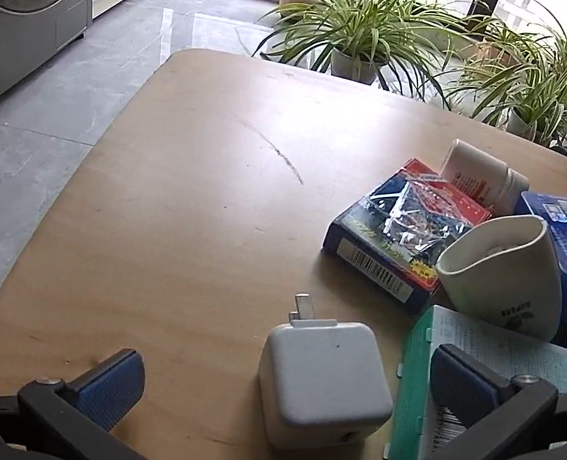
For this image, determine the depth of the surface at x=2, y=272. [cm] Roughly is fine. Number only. 58
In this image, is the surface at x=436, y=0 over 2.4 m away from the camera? no
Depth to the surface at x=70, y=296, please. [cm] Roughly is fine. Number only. 18
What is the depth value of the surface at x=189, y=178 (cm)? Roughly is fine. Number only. 24
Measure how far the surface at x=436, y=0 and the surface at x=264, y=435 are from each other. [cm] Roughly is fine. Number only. 180
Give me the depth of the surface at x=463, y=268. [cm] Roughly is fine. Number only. 18
